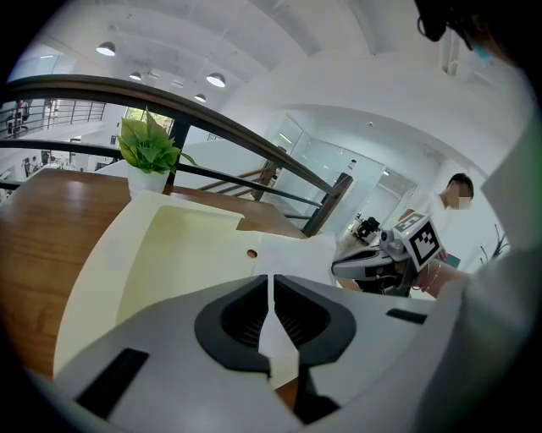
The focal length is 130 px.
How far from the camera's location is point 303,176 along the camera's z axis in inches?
34.07

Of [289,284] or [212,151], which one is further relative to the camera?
[212,151]

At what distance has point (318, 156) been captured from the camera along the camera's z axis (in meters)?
3.608

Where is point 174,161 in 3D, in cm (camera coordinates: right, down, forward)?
(-22.5, -12.5, 24.4)

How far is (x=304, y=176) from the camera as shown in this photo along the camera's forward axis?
870 mm

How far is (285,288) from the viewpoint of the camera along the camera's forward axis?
0.082m

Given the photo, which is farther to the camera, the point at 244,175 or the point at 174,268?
the point at 244,175

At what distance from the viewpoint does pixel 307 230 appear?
150.4 centimetres

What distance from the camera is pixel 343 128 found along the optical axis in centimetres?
279.1

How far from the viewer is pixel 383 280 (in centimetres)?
17.0

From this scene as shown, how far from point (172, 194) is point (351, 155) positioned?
3962 mm

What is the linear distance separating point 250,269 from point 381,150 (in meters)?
3.782

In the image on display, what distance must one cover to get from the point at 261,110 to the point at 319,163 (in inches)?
89.57

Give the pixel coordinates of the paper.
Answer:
(295, 257)

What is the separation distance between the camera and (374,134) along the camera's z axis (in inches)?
87.61

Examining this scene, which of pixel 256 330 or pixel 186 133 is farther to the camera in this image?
pixel 186 133

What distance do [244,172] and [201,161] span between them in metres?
0.780

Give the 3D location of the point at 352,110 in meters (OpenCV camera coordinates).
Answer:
(1.177, -1.511, 1.338)
